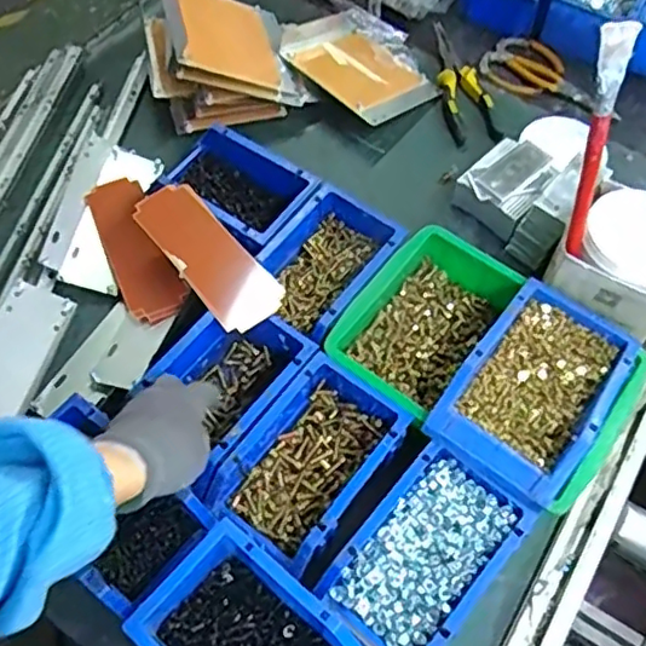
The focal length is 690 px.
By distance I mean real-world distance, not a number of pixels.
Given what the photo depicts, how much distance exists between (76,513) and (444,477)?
0.293 meters

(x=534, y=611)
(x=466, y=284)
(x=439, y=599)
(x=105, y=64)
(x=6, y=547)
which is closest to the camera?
(x=6, y=547)

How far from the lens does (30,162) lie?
768 mm

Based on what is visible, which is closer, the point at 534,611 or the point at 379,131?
the point at 534,611

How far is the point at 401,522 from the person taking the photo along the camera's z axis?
54.7cm

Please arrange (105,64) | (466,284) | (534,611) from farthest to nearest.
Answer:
(105,64) > (466,284) > (534,611)

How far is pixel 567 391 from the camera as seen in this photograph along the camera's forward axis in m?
0.589

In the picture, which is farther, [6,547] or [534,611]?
[534,611]

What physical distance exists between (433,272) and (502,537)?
0.266 meters

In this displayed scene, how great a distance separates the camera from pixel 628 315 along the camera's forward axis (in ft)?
2.043

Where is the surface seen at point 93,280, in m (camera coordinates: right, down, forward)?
(-0.230, -0.043, 0.690)

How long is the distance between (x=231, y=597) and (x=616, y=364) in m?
0.372

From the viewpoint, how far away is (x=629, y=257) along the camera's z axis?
2.006 feet

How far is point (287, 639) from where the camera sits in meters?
0.530

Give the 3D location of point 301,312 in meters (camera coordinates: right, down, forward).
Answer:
(-0.020, -0.010, 0.652)

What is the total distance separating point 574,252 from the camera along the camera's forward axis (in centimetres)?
61.8

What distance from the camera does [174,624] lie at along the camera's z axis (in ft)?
1.739

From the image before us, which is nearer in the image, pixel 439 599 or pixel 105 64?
pixel 439 599

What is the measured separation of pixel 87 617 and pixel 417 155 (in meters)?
0.578

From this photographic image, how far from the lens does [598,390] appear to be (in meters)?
0.569

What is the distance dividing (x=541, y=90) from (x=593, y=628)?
661mm

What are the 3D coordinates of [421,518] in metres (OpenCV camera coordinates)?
(0.079, 0.156, 0.548)

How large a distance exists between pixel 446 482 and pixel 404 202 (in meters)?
0.344
